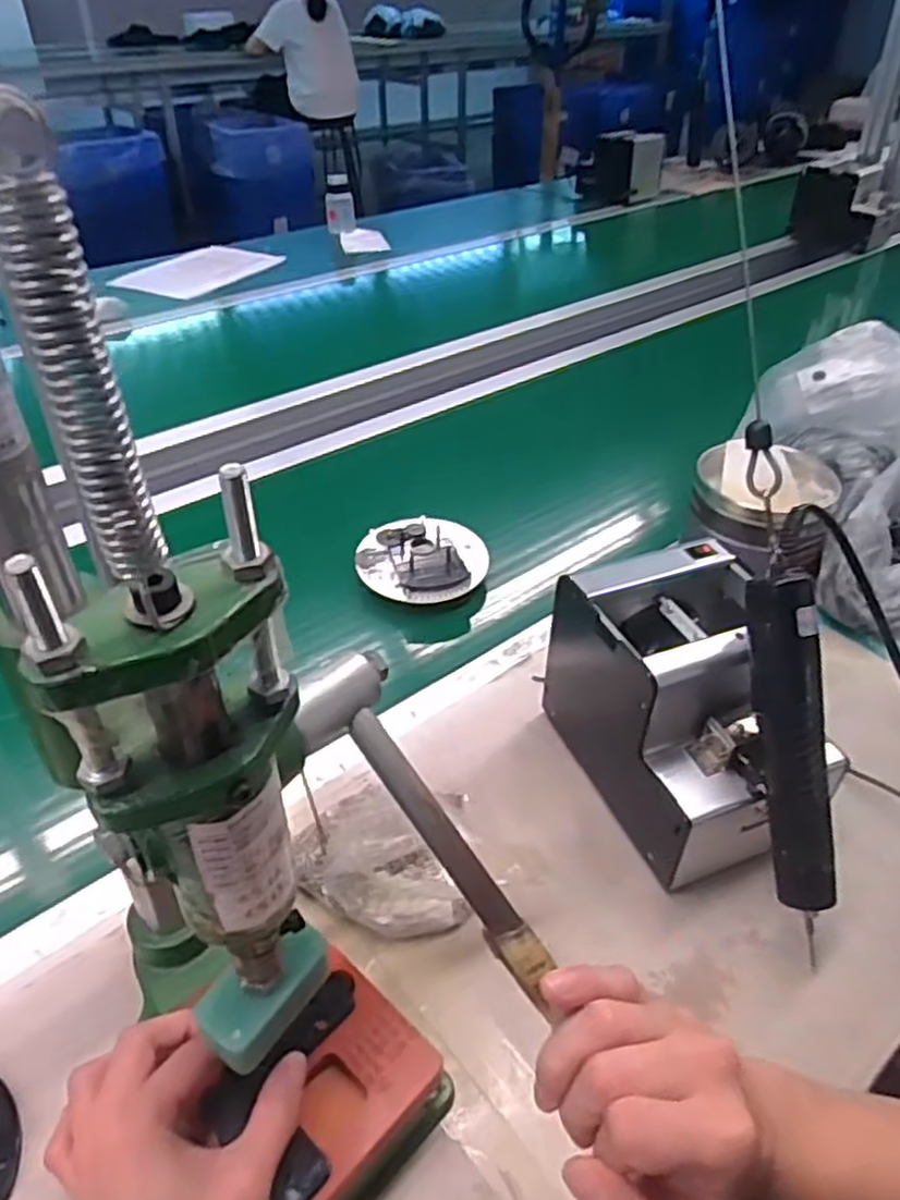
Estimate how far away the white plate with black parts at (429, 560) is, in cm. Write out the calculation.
Opposite edges: (353, 560), (490, 560)
Physical span ≈ 13.3 cm
Apparent span = 490 - 353 = 137 px
Focal length ≈ 790 px
Distance = focal length · physical span / apparent span = 790 · 13.3 / 137 = 76.7 cm
